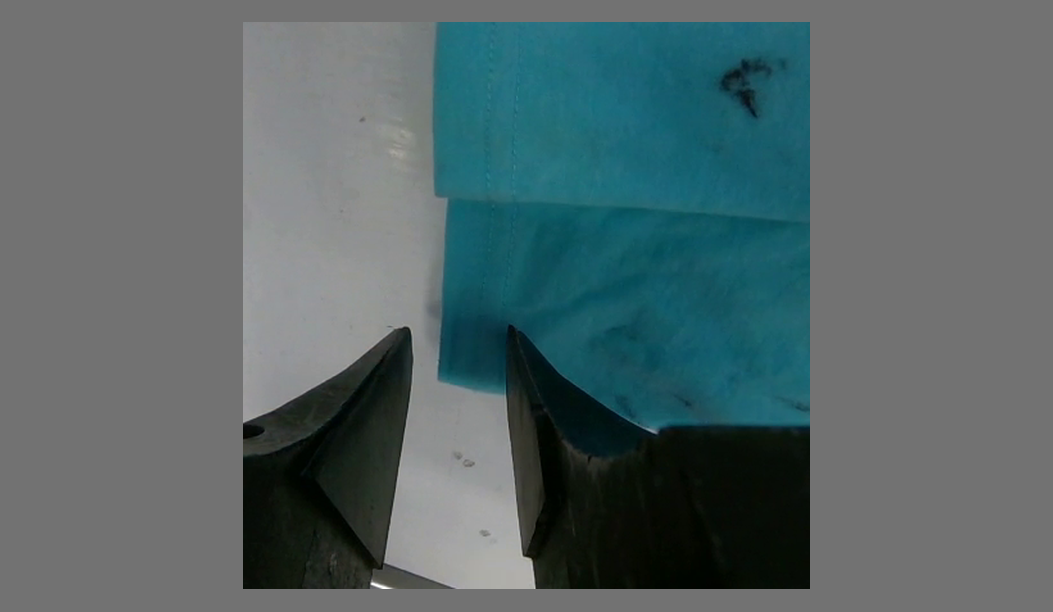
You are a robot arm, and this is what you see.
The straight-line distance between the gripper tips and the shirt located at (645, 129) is 3in.
